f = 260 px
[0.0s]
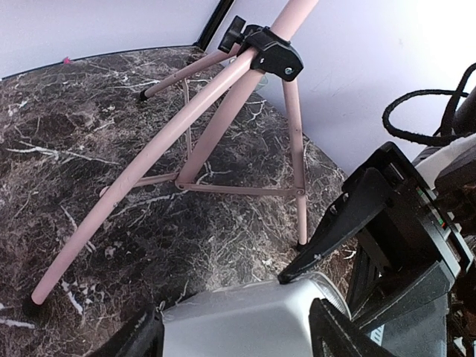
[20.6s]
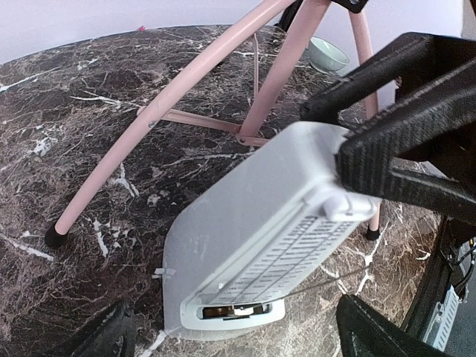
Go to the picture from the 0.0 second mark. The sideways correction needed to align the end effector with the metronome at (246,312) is 0.5 cm to the right.
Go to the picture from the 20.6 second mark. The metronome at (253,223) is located 3.8 cm from the end effector's fingertips.
